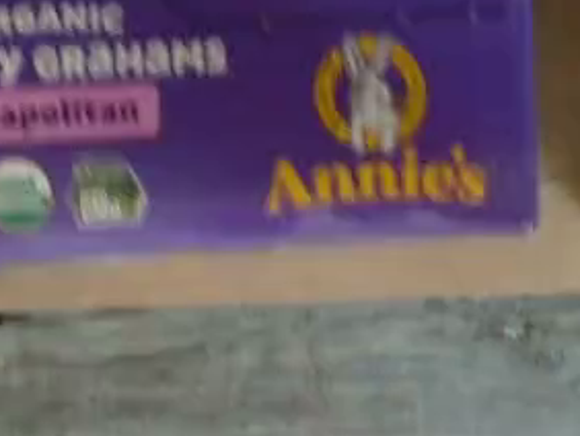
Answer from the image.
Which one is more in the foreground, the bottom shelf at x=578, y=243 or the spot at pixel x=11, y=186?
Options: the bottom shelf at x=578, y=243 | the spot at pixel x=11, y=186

the spot at pixel x=11, y=186

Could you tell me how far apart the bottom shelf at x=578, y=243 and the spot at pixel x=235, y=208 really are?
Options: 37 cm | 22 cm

22 cm

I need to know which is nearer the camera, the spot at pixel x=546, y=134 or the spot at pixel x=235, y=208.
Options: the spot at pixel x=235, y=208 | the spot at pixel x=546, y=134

the spot at pixel x=235, y=208

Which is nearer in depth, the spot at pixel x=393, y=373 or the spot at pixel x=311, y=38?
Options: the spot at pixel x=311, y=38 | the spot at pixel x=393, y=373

the spot at pixel x=311, y=38

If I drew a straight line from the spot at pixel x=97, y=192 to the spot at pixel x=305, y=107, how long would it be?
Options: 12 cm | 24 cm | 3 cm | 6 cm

3 cm

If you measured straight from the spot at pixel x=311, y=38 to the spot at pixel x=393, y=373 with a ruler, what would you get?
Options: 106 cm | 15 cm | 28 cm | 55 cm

28 cm

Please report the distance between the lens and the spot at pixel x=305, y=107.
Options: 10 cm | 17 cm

17 cm

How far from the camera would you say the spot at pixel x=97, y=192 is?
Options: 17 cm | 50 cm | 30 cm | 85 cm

17 cm

